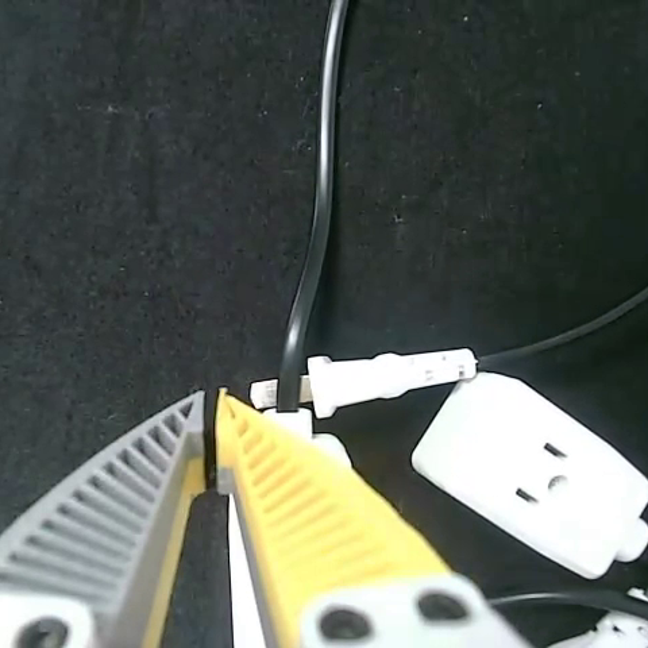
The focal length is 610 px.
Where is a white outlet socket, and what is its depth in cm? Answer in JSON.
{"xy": [533, 488], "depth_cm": 13.5}
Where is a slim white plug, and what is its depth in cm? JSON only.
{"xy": [390, 374], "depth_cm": 14.2}
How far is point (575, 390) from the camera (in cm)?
15.8
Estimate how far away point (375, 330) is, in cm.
16.1
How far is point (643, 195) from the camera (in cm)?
16.1
